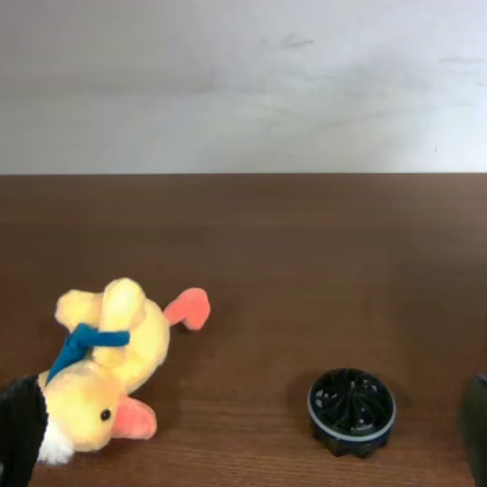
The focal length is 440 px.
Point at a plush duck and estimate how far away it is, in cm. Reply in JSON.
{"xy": [111, 365], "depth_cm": 26.8}
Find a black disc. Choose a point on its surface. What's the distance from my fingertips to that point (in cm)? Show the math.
Where the fingertips would meet: pixel (251, 400), depth: about 9.5 cm
Black disc: pixel (351, 409), depth: about 26.2 cm
Forward = object depth - fingertip depth = 26.2 - 9.5 = 16.7 cm
Right of the fingertips: about 5.8 cm
Down from the fingertips: about 6.4 cm
Distance = sqrt(forward^2 + right^2 + down^2) = sqrt(16.7^2 + 5.8^2 + 6.4^2) = 18.8 cm
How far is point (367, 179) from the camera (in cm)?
59.3
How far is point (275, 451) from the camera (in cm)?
26.5
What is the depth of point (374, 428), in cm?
25.2
